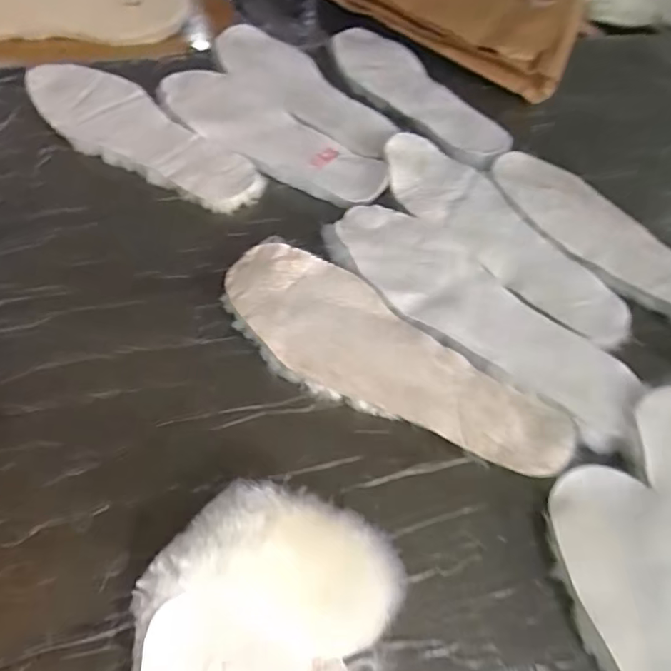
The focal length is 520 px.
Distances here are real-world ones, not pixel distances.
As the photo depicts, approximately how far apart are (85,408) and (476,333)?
0.263 meters

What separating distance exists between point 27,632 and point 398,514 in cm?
19.5

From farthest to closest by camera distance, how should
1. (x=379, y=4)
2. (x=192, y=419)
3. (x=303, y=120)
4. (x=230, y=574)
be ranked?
(x=379, y=4)
(x=303, y=120)
(x=192, y=419)
(x=230, y=574)

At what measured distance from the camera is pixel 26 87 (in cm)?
49.3

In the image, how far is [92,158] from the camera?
0.468 meters

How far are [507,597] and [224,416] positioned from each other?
0.192 meters

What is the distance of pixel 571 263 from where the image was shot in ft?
1.383

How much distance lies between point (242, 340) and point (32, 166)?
270 mm

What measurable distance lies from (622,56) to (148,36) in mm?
587

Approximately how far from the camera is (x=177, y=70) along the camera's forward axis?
0.555m

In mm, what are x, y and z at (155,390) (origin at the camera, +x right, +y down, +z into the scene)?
(-115, 35, 334)

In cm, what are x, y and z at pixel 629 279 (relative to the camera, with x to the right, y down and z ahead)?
(23.5, -4.5, 41.4)

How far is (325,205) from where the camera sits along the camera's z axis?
457 millimetres

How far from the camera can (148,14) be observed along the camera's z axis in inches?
24.49

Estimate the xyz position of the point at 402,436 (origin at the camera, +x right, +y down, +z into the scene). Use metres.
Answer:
(0.043, 0.065, 0.332)

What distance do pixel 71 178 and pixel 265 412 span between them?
0.952 feet

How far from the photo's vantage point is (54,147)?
1.545ft

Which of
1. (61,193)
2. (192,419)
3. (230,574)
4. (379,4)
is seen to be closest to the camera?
(230,574)

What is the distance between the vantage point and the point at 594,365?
1.161 feet

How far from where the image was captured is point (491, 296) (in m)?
0.390

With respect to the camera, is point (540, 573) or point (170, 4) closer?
point (540, 573)

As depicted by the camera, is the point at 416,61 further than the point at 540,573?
Yes

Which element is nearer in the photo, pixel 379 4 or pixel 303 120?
pixel 303 120
